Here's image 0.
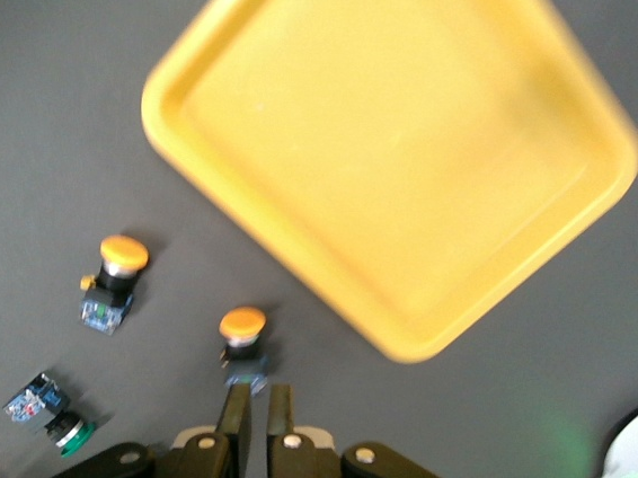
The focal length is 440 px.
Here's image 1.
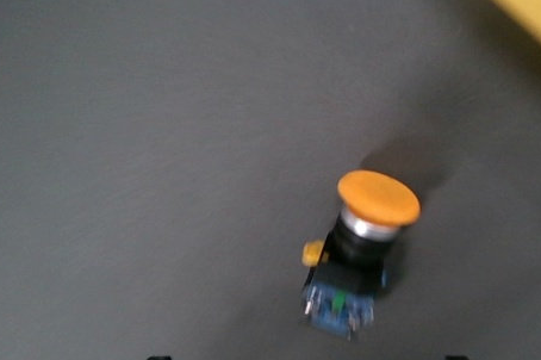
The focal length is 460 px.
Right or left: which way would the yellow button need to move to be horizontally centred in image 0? right
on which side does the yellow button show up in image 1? right
